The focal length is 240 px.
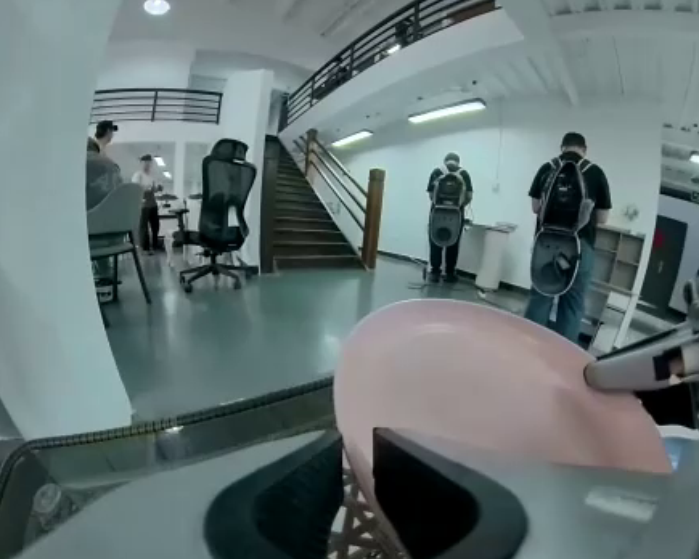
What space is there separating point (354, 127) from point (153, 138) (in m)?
4.251

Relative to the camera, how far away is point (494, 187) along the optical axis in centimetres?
284.9

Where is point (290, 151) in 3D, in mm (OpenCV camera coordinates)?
(-1320, -2891, 5111)

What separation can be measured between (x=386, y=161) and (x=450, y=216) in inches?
95.63

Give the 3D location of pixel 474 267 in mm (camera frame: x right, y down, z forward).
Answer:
(1745, -198, 3152)

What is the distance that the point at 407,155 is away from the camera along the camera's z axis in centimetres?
400.7

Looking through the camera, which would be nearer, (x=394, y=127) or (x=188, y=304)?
(x=188, y=304)

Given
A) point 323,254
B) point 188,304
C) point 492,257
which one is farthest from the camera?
point 323,254

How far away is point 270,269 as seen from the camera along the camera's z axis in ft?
7.951

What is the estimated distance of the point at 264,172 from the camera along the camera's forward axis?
2184 millimetres

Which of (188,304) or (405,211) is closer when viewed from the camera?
(188,304)

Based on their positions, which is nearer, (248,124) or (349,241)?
(248,124)

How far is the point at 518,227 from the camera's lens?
262.4 cm

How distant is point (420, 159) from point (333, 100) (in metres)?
1.716

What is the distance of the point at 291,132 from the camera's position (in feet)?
16.113

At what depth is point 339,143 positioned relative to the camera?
460.3 cm

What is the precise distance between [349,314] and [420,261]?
272.3 centimetres

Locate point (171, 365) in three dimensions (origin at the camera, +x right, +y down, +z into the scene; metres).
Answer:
(-0.763, 0.345, 0.844)

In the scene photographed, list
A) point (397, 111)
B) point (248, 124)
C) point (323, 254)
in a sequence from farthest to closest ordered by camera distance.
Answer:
point (397, 111) → point (323, 254) → point (248, 124)

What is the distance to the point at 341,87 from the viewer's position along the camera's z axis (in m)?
3.328

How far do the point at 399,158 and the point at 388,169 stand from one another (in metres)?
0.324

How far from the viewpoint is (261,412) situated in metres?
0.226

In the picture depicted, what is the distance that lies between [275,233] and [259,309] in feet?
5.289
